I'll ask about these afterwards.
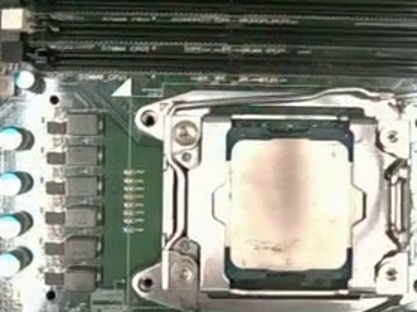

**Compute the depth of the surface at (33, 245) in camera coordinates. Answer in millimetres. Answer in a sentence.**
The camera is 205 mm from the surface at (33, 245).

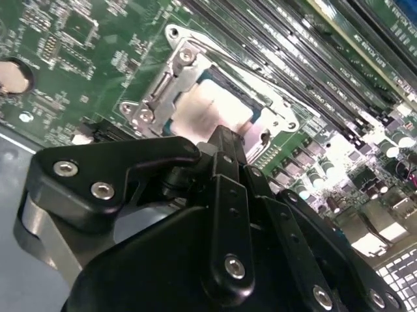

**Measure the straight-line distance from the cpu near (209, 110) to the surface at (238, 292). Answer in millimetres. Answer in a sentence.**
I get 119 mm.

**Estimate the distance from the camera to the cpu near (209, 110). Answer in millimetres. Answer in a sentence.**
Its depth is about 162 mm.

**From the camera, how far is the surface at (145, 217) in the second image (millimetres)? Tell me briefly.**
Roughly 207 mm from the viewpoint.

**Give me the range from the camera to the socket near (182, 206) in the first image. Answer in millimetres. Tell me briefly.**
Roughly 201 mm.

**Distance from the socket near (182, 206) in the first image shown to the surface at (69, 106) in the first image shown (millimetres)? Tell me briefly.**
Roughly 52 mm.

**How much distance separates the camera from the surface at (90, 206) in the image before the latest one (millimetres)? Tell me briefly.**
Around 200 mm.

